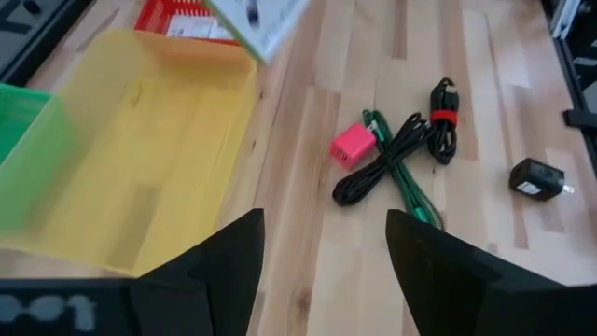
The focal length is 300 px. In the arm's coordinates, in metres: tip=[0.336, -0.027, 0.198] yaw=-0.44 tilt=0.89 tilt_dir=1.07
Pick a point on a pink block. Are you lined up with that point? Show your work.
Pink block: at (352, 144)
Where the gripper would land if lowered straight down: (295, 302)
Offset right in the picture ≈ 0.059 m
Offset up in the picture ≈ 0.155 m
Picture right, in the arm's axes = (cos(yaw), sin(yaw)) = (cos(-0.44), sin(-0.44)) = (0.905, -0.426)
Picture up, in the arm's axes = (-sin(yaw), cos(yaw)) = (0.426, 0.905)
Move = offset right × picture right + offset up × picture up = 0.059 × (0.905, -0.426) + 0.155 × (0.426, 0.905) = (0.119, 0.115) m
Goal = tip + move = (0.336, -0.027) + (0.119, 0.115) = (0.455, 0.088) m
Distance to move = √(0.119² + 0.115²) = 0.165 m
Lined up (within 0.02 m)? 0.165 ≥ 0.02, so no
